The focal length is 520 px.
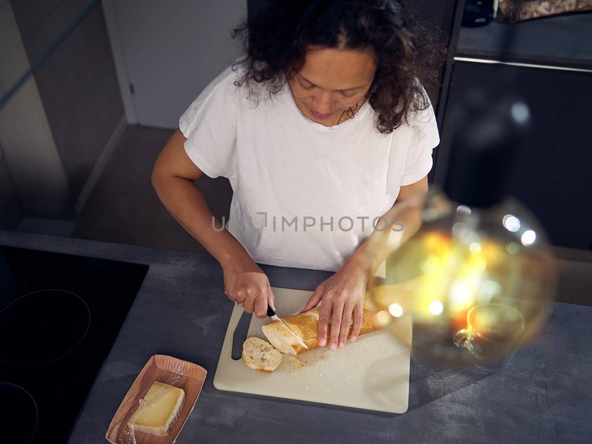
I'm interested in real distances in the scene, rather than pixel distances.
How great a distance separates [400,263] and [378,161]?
2.60ft

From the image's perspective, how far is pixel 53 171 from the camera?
8.09 ft

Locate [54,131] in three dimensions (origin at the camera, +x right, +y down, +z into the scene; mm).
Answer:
(-1111, -415, 2402)

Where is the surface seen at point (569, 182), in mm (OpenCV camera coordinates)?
(1199, -174, 2240)

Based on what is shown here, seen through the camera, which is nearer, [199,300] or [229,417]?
[229,417]

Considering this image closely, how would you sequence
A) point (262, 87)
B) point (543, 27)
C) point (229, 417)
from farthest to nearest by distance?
point (543, 27) > point (262, 87) > point (229, 417)

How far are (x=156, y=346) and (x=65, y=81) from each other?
186 cm

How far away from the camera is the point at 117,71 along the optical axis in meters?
3.08

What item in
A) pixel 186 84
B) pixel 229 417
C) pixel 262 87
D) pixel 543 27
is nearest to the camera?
pixel 229 417

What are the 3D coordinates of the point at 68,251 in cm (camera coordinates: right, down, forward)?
(-54, 7, 123)

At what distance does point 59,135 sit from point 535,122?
212cm

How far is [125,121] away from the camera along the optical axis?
3.29 metres

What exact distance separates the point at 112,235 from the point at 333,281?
180cm

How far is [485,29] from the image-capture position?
209 centimetres

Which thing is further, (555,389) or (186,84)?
(186,84)

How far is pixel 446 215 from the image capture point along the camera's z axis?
2.71 metres

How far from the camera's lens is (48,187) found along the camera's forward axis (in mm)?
2454

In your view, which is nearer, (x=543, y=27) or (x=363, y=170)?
(x=363, y=170)

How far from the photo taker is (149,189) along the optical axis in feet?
9.45

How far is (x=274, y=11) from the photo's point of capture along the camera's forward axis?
98cm

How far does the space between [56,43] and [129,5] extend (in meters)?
0.66

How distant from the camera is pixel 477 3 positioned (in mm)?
2124

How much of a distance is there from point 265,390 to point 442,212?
75.8 inches
